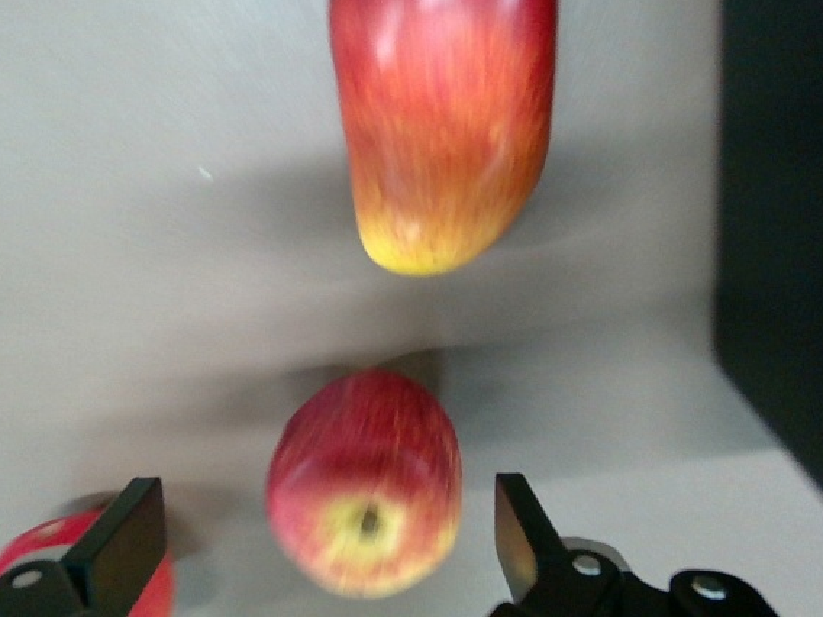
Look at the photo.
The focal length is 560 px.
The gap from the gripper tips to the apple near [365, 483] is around 1.3 cm.
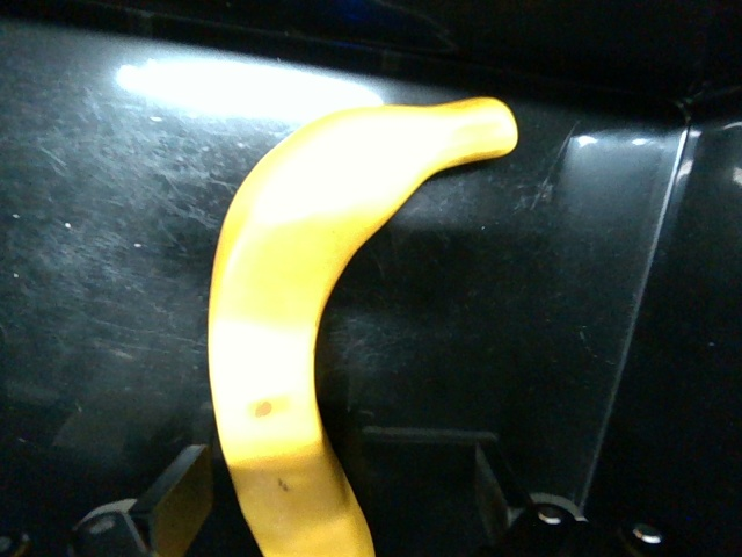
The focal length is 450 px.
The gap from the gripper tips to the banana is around 10.1 cm.
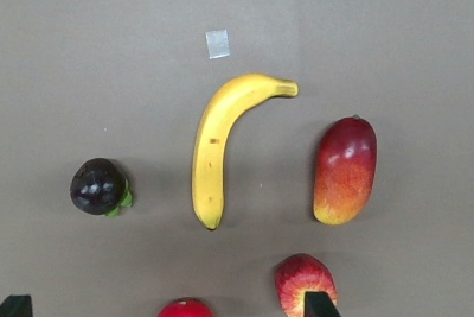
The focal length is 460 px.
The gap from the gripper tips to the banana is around 35.0 cm.
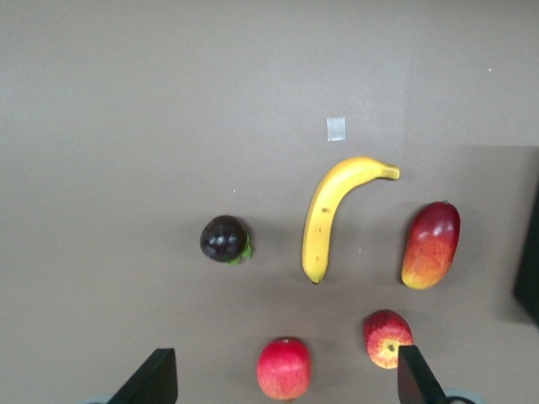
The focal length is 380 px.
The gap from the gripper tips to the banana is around 33.9 cm.
